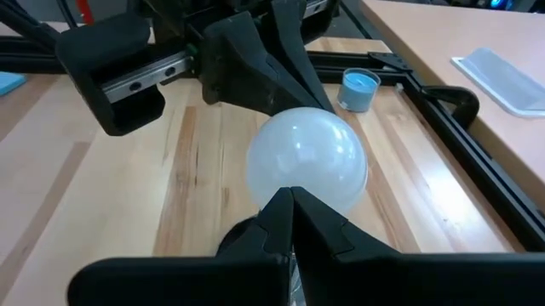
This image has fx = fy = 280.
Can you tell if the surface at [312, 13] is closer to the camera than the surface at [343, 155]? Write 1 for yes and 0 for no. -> 0
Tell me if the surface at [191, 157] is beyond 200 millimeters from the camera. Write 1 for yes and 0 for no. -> 1
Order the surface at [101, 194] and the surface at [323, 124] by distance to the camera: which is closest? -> The surface at [323, 124]
